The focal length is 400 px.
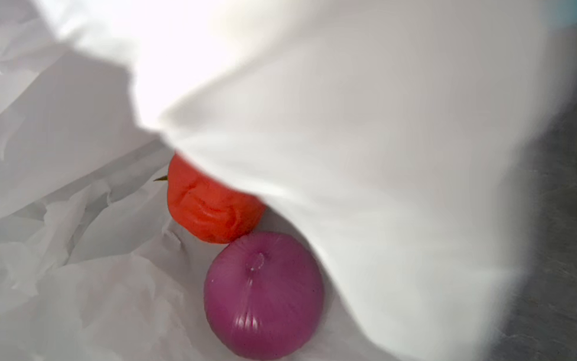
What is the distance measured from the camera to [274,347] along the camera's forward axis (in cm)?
23.6

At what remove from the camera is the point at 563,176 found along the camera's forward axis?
10.81 inches

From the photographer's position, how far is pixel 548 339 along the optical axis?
0.800 ft

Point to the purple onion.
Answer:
[261, 302]

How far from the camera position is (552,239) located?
26.3cm

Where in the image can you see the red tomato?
(207, 207)

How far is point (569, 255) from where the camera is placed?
258 millimetres

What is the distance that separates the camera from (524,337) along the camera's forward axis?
24.6 centimetres
